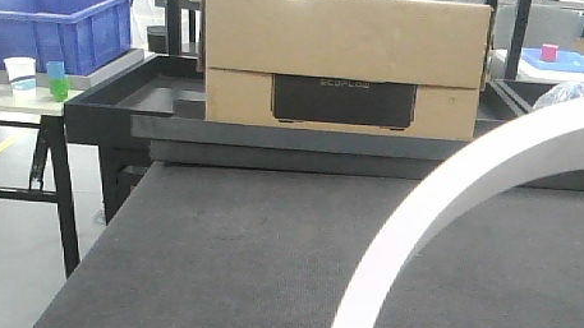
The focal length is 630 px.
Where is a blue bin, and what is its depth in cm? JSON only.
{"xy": [41, 19], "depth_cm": 157.0}
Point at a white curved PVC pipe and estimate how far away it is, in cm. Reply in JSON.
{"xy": [438, 206], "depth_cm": 13.3}
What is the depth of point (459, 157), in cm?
14.3
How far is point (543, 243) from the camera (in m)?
0.91
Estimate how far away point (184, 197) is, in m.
0.99
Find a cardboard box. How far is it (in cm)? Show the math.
Location: (348, 60)
Edges: (206, 51), (482, 74)
Apparent size = √((482 - 206)² + (74 - 51)²) = 277 px
True size ≈ 45.4 cm
Distance from the camera = focal length · true size / apparent size = 630 · 45.4 / 277 = 103.3 cm
